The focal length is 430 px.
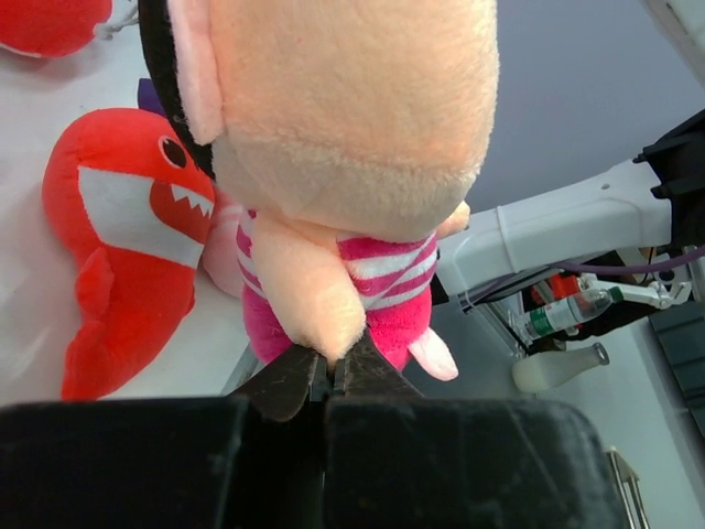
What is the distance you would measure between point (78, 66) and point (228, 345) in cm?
28.1

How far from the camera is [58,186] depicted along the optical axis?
0.849 ft

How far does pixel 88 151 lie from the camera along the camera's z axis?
0.255 meters

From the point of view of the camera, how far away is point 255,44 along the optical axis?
95 mm

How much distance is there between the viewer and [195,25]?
93 millimetres

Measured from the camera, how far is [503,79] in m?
0.595

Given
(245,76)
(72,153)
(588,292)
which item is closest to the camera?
(245,76)

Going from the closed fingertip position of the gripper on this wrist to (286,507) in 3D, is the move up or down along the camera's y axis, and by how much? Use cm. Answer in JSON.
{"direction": "down", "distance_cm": 1.7}

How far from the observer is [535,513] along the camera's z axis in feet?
0.093

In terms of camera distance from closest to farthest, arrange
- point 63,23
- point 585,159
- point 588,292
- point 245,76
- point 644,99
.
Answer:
1. point 245,76
2. point 63,23
3. point 644,99
4. point 585,159
5. point 588,292

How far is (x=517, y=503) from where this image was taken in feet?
0.095

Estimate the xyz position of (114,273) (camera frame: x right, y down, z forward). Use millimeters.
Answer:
(-152, 2, 269)

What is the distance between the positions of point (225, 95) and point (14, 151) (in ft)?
0.989

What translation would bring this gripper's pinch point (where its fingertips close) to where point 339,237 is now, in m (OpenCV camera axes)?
(0.001, -0.025, -0.030)

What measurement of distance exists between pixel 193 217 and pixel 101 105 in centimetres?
17.9

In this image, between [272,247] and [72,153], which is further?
[72,153]

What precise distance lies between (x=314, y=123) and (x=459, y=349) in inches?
26.30

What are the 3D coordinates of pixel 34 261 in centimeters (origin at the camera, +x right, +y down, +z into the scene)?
(-21.7, -0.6, 28.8)

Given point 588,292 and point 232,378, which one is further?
point 588,292

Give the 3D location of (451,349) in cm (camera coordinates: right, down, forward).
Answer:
(15.4, 12.8, 69.5)

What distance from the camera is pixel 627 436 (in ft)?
4.639

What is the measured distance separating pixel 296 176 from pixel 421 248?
0.046 meters

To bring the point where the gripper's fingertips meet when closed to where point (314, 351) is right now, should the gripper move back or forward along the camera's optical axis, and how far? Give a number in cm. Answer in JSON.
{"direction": "back", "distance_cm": 4.6}

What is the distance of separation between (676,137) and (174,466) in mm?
432

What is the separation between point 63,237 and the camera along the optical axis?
275mm

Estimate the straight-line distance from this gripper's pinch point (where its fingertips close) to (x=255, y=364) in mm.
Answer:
268
